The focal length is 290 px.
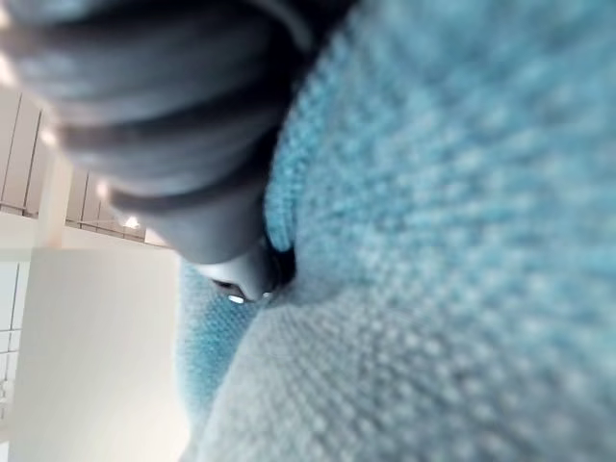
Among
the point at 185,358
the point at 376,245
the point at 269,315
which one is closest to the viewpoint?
the point at 376,245

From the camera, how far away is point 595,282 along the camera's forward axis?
4.1 cm

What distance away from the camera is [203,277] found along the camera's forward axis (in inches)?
4.27

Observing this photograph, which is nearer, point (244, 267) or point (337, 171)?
point (337, 171)

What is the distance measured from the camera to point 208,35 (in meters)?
0.05

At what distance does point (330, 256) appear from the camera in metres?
0.07

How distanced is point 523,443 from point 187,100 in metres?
0.08

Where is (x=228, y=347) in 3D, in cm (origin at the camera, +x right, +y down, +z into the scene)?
(-2.7, 4.0, 10.9)

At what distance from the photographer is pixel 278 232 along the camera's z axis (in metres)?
0.08

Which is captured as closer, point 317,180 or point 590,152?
point 590,152

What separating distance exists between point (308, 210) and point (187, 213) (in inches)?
1.11

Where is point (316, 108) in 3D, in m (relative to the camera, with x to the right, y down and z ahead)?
(0.003, -0.028, 0.061)

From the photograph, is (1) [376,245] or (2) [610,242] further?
(1) [376,245]

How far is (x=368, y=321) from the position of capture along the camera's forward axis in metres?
0.06

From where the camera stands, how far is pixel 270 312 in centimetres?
8.8

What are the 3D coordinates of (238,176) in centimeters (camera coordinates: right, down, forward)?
(-1.4, -1.5, 6.6)

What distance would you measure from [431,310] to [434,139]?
0.03 meters

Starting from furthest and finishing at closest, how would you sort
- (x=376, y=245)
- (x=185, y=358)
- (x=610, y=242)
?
(x=185, y=358) → (x=376, y=245) → (x=610, y=242)

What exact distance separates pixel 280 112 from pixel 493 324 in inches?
2.29

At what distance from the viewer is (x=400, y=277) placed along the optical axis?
60 mm

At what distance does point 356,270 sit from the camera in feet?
0.22
